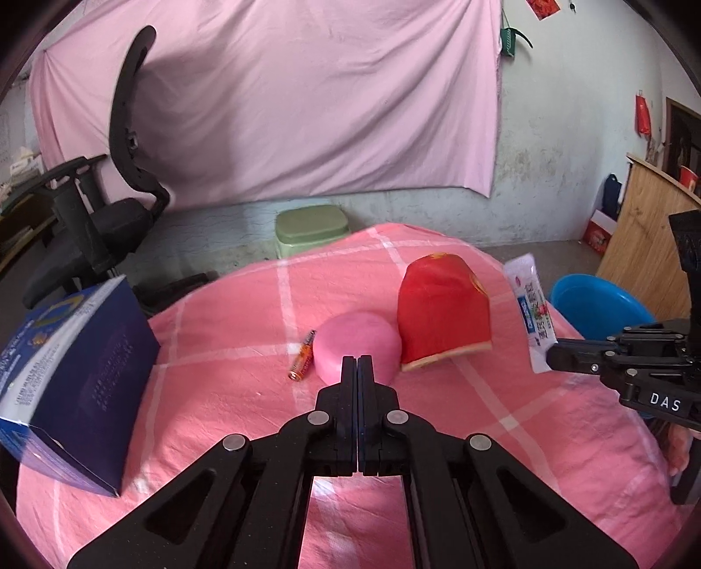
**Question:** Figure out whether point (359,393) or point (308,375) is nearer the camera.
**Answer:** point (359,393)

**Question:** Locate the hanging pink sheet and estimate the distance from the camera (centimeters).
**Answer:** (285,97), 67.7 centimeters

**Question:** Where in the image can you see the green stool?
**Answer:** (311,227)

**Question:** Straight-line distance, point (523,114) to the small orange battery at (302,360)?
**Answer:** 143.0 centimeters

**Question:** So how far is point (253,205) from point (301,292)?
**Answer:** 84.1 centimeters

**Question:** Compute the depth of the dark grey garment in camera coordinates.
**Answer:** dark grey garment not visible

